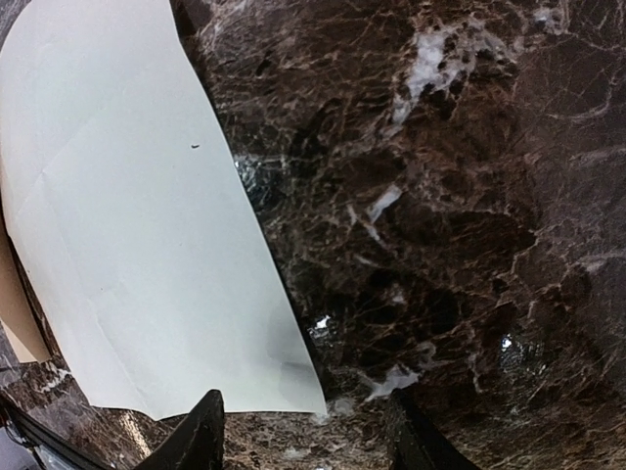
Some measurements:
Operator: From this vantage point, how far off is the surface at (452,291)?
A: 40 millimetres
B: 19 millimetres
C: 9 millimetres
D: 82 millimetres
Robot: D: 82 millimetres
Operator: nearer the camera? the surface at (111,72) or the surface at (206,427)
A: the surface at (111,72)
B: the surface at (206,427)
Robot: B: the surface at (206,427)
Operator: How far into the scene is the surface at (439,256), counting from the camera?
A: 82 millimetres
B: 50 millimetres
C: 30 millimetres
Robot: A: 82 millimetres
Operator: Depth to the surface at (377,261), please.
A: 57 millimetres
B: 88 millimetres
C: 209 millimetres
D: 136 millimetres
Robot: B: 88 millimetres
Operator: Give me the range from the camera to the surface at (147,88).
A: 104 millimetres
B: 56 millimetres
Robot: A: 104 millimetres
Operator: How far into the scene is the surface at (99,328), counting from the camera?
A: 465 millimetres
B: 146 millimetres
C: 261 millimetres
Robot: B: 146 millimetres
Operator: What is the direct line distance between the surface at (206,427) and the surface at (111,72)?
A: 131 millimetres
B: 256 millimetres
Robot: A: 131 millimetres
